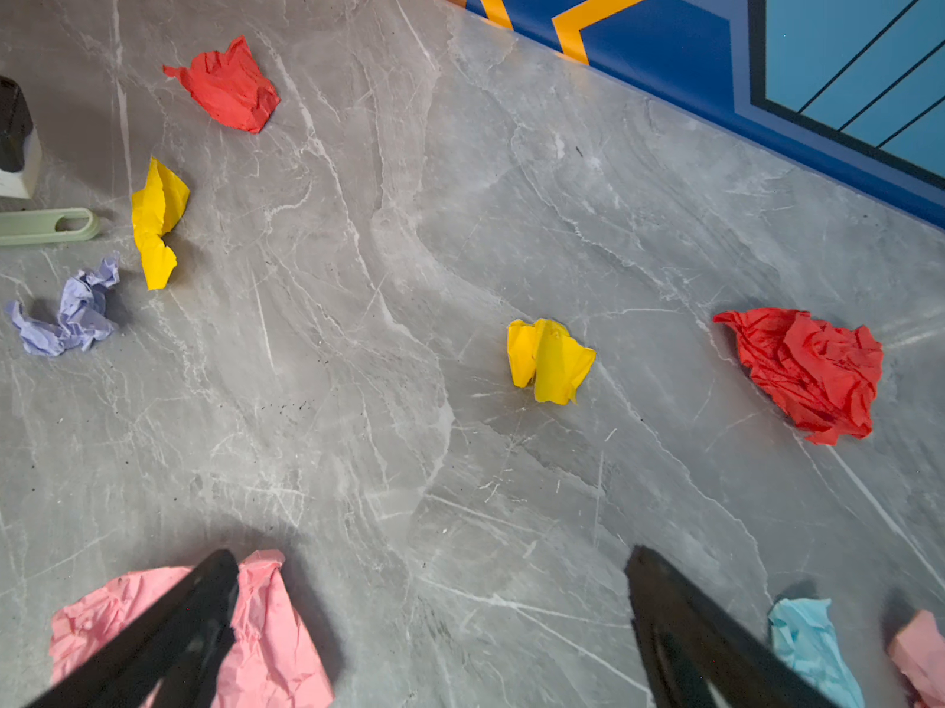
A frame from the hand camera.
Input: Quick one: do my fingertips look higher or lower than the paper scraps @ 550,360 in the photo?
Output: lower
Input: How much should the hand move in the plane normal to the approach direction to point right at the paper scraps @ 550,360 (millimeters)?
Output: right by 75 mm, down by 33 mm
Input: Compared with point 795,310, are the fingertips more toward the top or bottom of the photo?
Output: bottom
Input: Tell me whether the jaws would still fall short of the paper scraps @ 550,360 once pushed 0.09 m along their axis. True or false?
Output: true
